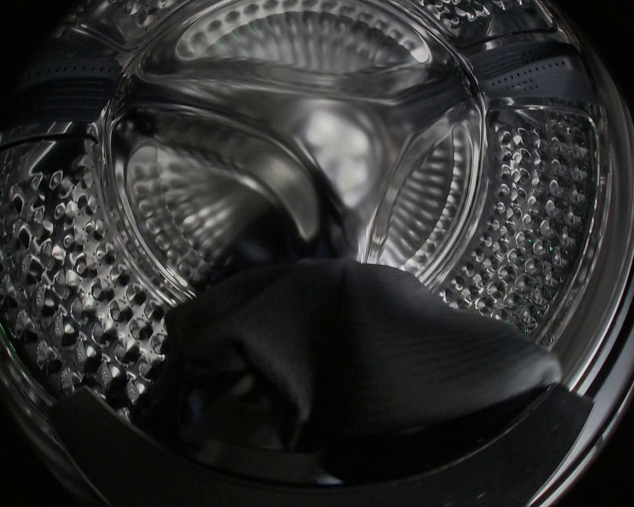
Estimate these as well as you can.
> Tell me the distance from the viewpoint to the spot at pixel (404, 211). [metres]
0.178m
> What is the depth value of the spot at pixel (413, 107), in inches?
4.9in
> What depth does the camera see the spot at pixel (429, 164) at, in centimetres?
16.7cm
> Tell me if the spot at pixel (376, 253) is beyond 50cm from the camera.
no
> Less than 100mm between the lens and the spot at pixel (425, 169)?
no
